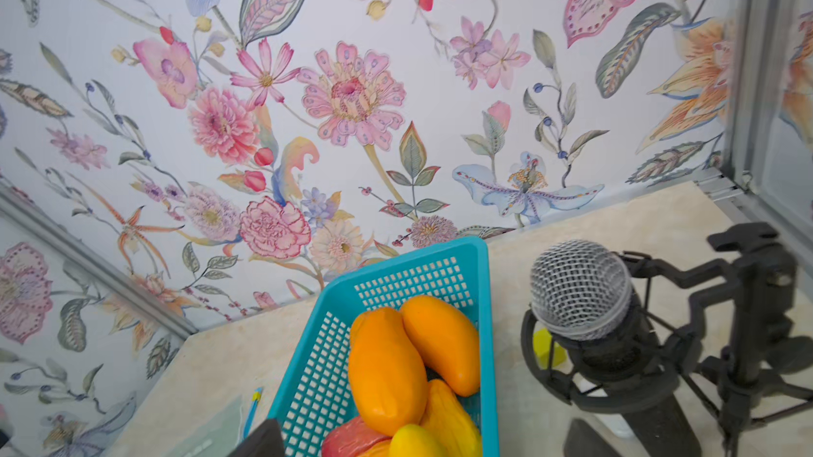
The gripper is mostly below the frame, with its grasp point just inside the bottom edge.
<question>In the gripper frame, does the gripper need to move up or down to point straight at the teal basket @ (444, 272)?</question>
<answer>down</answer>
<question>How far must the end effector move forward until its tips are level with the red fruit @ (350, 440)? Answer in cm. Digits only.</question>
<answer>17.6</answer>
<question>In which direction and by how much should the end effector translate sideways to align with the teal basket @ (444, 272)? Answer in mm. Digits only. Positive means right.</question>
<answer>+18</answer>
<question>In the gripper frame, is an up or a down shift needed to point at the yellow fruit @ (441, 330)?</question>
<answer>down</answer>
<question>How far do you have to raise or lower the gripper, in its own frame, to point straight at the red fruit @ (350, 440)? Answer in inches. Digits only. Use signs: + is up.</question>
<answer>-9.6</answer>
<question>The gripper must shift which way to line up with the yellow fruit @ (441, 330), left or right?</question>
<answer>right</answer>
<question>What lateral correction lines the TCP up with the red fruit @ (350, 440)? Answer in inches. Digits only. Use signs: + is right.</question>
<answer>-3.5</answer>
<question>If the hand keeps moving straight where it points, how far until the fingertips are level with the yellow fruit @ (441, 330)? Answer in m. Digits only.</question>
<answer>0.255</answer>
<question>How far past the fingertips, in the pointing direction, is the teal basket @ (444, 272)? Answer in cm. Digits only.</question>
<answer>33.5</answer>
